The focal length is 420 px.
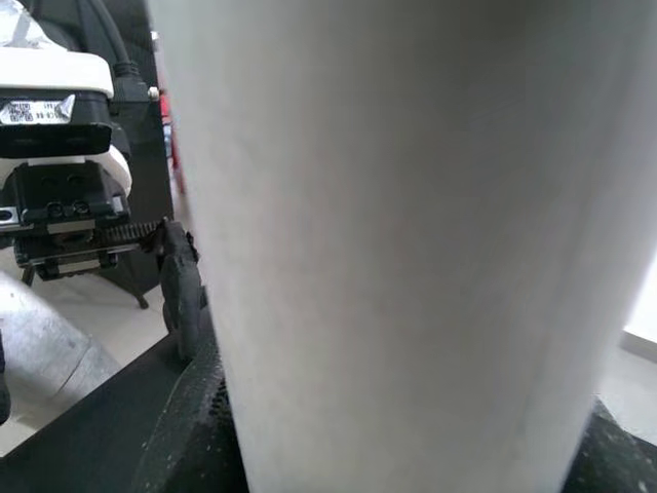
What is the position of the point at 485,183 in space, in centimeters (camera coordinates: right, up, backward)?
(1.6, 0.6, -4.4)

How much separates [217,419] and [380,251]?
4.0 centimetres

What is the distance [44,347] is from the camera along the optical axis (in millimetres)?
383

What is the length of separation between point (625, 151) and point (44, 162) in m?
0.217

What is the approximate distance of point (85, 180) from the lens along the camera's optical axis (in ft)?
0.635

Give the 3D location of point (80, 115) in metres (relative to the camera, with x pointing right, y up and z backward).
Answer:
(-0.097, 0.049, -0.160)

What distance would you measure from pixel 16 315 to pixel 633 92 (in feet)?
1.497

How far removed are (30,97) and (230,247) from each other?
0.147 meters

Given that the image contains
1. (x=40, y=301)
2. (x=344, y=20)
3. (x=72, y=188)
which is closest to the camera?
(x=344, y=20)

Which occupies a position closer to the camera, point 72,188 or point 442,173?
point 442,173

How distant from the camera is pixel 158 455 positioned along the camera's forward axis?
0.198 ft

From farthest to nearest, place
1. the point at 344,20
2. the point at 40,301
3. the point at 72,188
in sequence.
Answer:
the point at 40,301 → the point at 72,188 → the point at 344,20

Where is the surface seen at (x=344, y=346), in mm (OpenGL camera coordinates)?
(2, -13, -53)

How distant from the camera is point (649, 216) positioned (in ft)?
0.165

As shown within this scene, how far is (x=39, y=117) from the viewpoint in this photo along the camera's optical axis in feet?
0.497

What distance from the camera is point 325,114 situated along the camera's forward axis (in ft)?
0.141

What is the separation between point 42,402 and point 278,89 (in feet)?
1.506

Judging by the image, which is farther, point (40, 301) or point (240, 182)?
point (40, 301)

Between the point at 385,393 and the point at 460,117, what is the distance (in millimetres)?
36

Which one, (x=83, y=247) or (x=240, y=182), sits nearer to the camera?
(x=240, y=182)

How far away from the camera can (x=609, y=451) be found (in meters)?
0.065

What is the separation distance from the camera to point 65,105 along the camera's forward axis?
157 mm

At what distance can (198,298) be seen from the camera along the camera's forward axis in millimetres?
190
